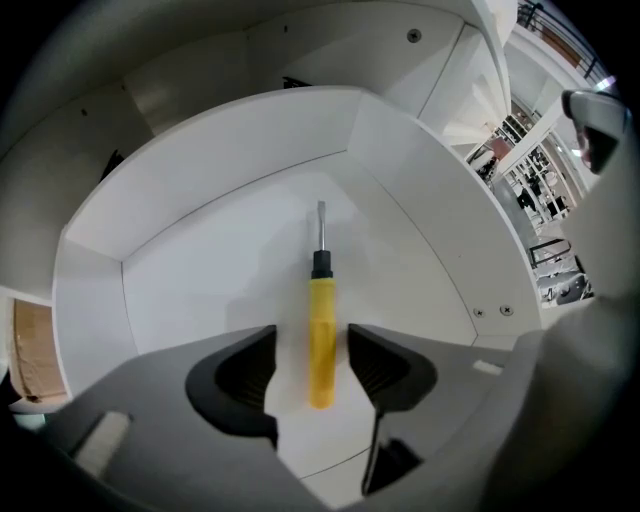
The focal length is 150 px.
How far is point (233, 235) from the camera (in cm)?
12.4
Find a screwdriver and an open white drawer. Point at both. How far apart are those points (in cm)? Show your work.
Screwdriver: pixel (321, 329), depth ≈ 10.5 cm
Open white drawer: pixel (199, 231), depth ≈ 12.1 cm
Gap in the image plane ≈ 13.7 cm
Depth gap = 12.1 − 10.5 = 1.6 cm
Total distance = √(gap in the image plane² + depth gap²) = √(13.7² + 1.6²) = 13.8 cm
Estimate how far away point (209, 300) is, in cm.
10.6
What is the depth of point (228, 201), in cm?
13.3
